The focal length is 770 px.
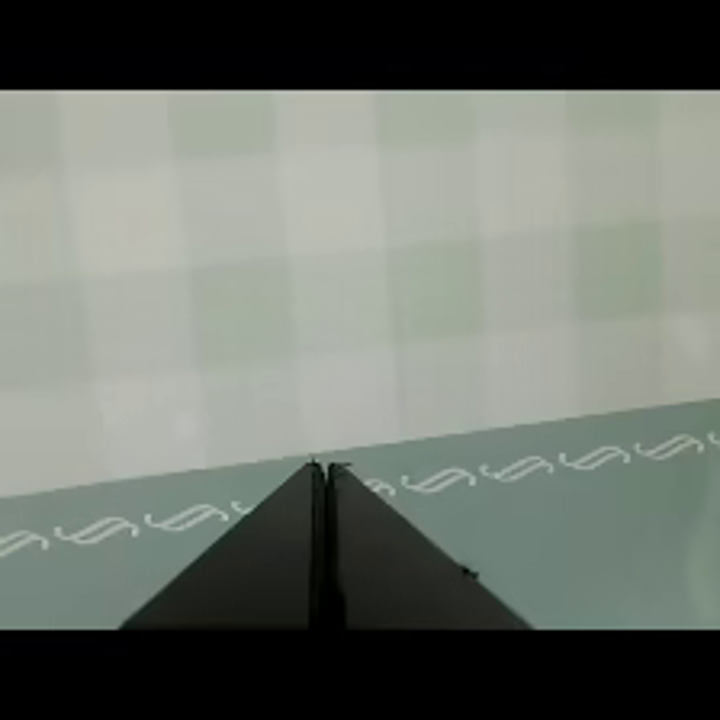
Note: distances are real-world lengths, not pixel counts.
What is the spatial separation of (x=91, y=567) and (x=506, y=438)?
179 millimetres

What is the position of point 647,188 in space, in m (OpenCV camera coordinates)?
(0.131, -0.077, 0.323)

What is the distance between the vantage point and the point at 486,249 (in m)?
0.316

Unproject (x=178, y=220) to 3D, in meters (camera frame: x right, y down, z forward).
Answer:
(-0.060, -0.058, 0.296)

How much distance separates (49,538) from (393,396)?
14.9 cm

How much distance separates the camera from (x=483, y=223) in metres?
0.314

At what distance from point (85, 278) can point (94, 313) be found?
1.4 centimetres

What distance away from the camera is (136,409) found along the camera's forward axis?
0.304 meters

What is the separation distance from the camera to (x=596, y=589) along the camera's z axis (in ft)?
1.138

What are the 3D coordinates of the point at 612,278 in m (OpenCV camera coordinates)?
(0.117, -0.040, 0.327)

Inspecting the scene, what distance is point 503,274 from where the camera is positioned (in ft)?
1.048

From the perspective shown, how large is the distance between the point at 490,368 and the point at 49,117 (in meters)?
0.197

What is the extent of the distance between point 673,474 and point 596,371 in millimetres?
62

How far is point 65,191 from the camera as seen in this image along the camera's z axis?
288 millimetres

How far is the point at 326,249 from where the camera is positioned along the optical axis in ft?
1.004

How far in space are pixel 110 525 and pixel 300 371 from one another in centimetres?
9.8

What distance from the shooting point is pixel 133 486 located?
1.013 feet

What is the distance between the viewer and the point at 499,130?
12.15 inches
